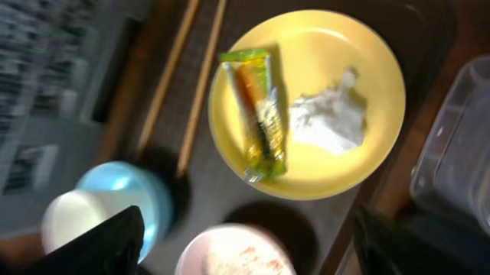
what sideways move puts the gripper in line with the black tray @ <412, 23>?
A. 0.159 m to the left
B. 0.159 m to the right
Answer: B
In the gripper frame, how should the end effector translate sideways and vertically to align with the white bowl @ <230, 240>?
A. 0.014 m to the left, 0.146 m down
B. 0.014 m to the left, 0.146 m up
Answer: A
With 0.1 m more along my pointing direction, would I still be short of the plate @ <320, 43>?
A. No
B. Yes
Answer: B
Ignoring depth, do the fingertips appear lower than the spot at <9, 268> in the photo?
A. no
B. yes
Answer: A
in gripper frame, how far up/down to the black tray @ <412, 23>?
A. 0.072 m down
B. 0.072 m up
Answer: B
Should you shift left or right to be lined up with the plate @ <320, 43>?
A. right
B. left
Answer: A
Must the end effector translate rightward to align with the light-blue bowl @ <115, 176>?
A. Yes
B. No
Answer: B
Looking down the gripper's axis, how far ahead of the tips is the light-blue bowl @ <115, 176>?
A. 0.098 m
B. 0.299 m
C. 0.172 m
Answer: C
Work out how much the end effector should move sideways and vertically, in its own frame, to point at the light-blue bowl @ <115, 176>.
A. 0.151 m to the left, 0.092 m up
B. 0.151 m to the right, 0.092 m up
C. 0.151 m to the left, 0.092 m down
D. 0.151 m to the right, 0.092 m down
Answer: C
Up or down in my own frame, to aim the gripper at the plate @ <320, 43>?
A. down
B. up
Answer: B
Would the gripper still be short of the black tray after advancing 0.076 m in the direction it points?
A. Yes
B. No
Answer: A
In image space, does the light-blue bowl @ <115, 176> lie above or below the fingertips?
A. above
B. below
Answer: A
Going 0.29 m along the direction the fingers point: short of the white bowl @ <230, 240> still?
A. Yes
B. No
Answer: B
